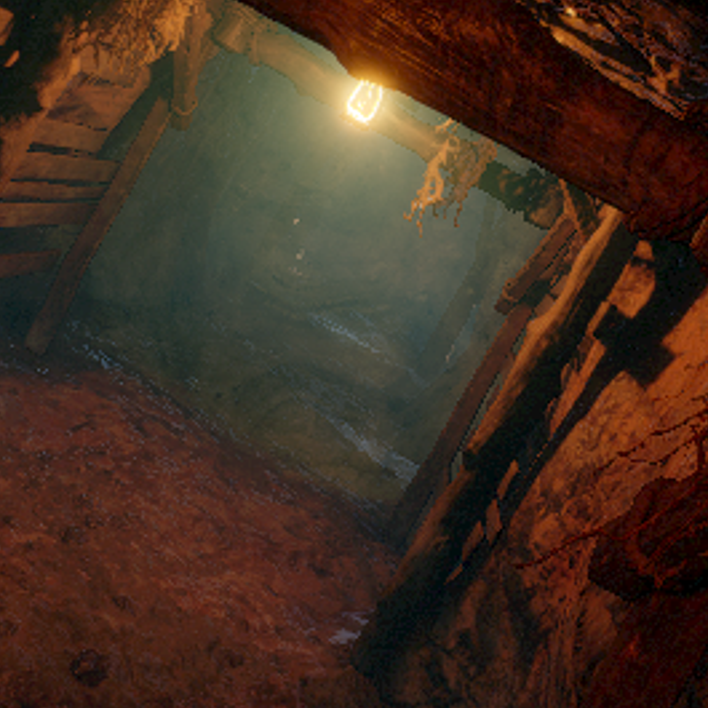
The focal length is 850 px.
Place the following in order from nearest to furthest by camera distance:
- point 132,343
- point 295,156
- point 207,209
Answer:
1. point 132,343
2. point 207,209
3. point 295,156

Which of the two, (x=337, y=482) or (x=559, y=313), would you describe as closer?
(x=559, y=313)

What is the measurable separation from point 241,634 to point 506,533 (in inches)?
79.1

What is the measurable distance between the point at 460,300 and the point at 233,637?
1194cm

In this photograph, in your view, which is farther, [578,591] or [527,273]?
[527,273]

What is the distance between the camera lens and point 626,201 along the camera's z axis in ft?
8.17

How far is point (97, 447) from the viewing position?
26.1ft

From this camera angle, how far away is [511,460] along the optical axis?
6.08 meters

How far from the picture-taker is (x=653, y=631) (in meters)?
2.43

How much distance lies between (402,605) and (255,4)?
4827mm

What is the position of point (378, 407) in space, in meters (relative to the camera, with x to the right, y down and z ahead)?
(0.44, 0.78, 13.68)

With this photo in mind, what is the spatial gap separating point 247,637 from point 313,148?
41.1ft

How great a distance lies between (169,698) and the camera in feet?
18.3

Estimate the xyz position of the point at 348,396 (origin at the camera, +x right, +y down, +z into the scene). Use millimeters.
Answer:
(-14, 578, 13047)

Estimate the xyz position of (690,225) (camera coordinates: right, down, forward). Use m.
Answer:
(1.00, -0.38, 2.40)

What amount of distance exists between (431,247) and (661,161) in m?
20.2

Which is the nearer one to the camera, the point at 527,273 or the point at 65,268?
the point at 527,273

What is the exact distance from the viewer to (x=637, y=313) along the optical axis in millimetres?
6038

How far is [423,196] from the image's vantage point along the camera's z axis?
755 centimetres

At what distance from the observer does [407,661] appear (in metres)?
6.36

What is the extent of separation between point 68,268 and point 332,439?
3944 millimetres

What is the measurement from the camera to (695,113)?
2428mm

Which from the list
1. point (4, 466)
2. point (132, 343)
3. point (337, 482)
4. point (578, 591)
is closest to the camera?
point (578, 591)
